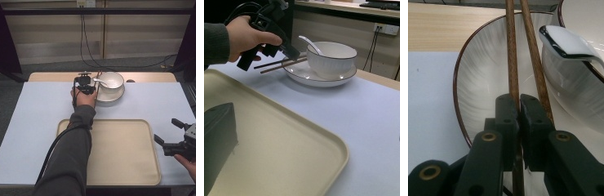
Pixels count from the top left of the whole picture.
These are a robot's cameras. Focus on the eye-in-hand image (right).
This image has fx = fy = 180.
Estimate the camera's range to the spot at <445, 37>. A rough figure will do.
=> 20 centimetres
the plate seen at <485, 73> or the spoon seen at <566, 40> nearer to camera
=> The spoon
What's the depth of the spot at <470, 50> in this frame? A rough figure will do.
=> 13 centimetres
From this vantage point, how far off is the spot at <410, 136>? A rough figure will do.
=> 12 centimetres
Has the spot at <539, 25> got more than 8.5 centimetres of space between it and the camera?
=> Yes
